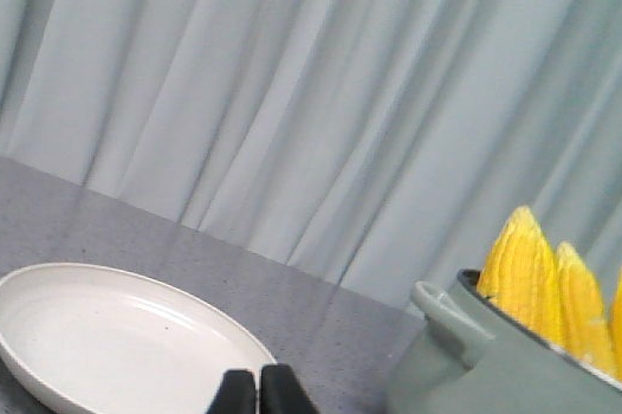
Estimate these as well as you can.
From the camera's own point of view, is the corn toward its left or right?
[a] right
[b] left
a
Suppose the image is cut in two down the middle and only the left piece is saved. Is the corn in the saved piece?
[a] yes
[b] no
b
